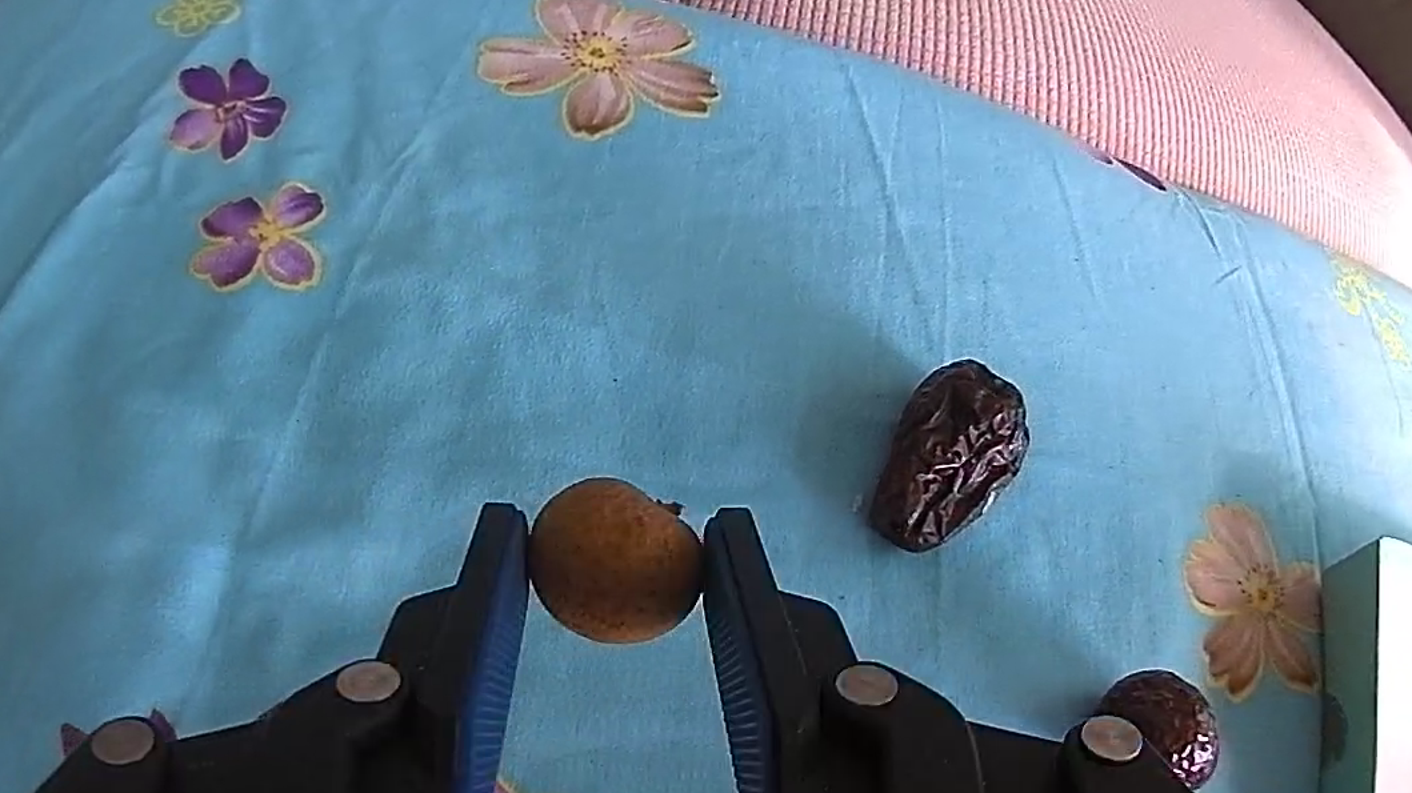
Give your best guess for how wide the small round brown-orange fruit at 610,561 is. No need to be exact.
=> 26 millimetres.
Let me know the depth of the blue flowered cloth at 159,351. No need to be exact.
=> 199 millimetres.
What distance separates the wrinkled dark date at 959,447 from the camera? No need to be exact.
=> 198 millimetres.
i need the depth for the small round brown-orange fruit at 610,561
No need to be exact.
=> 112 millimetres.
